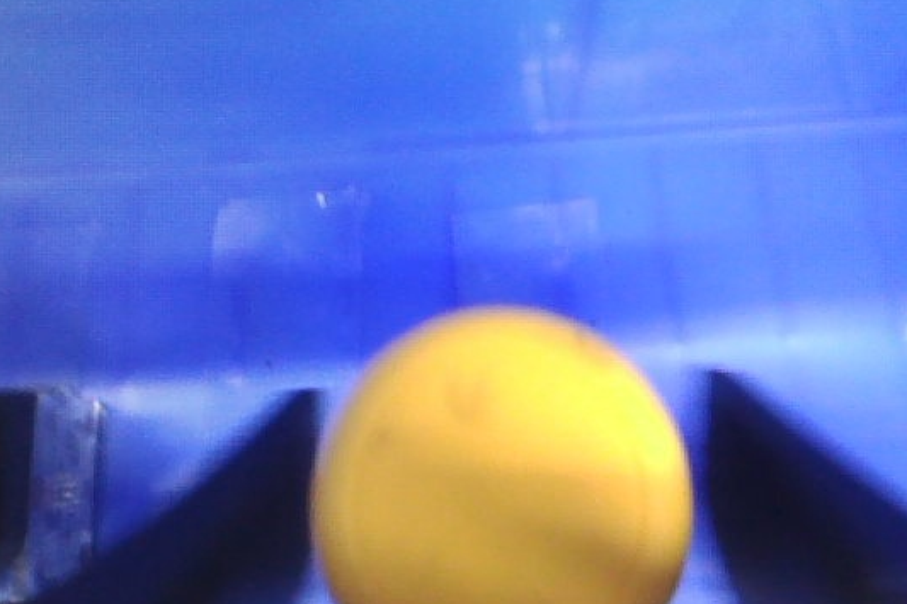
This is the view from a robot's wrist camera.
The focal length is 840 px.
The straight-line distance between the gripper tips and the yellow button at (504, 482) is 2.9 centimeters.
